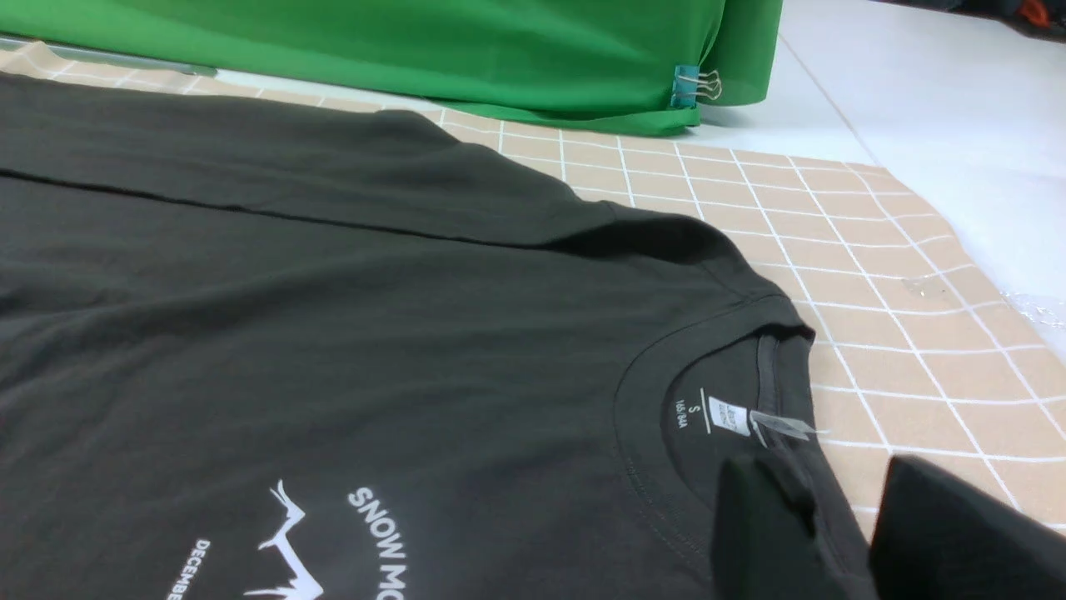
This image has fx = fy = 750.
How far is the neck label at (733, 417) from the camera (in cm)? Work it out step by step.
Real size ≈ 1.9 cm
Endpoints: (709, 410), (747, 422)
Size in pixels = √((747 - 709)² + (422 - 410)²) = 40 px
Depth = focal length × real size / size in pixels = 750 × 1.9 / 40 = 35.6 cm
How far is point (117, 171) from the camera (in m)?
0.47
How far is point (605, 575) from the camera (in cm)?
27.9
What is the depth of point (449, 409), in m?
0.34
